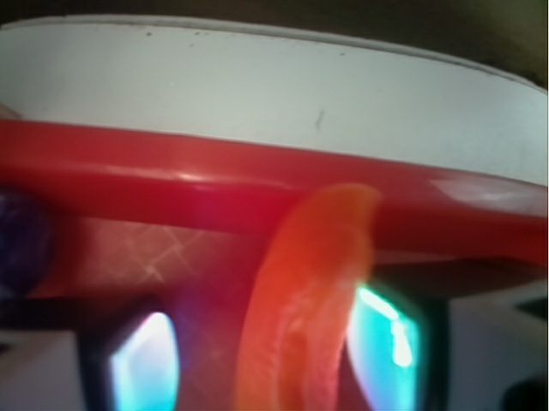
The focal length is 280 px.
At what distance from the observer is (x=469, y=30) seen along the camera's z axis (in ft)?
0.276

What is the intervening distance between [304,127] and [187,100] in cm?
3.1

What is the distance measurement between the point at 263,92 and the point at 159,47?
31mm

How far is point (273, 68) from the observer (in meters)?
0.076

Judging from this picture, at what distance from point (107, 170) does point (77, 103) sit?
1.26 inches

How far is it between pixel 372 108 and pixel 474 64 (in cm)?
4.3

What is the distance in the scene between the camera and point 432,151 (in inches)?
3.02

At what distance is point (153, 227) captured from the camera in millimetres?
62

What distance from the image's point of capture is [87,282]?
60 millimetres

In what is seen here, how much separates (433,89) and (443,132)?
0.044ft

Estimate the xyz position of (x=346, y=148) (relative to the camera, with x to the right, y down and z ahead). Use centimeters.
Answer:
(2.3, -1.6, 7.4)

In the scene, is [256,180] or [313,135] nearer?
[256,180]

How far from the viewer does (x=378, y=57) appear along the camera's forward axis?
80mm

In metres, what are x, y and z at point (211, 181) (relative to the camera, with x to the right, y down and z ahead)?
(-0.009, -0.005, 0.053)

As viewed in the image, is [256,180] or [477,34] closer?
[256,180]

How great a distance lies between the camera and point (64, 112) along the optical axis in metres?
0.068

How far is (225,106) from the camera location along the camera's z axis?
73 millimetres

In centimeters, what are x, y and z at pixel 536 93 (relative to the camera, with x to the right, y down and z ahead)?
(9.5, -4.0, 8.5)

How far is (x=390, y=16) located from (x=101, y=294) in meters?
0.110

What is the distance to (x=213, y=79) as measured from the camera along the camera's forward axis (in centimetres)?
7.4
